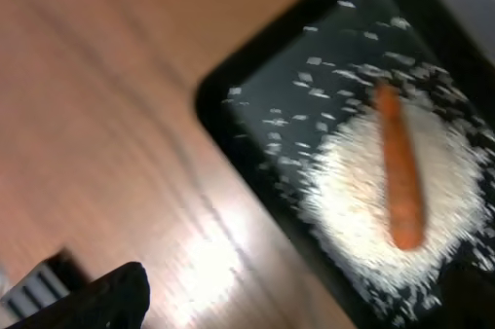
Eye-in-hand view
Suppose the image is cut down the middle and the two halves trade places. Would the rice then sit in the left-hand half?
A) yes
B) no
A

Measuring x from the photo's centre, increasing to the right, is the rice's horizontal error positive or negative?
A) positive
B) negative
A

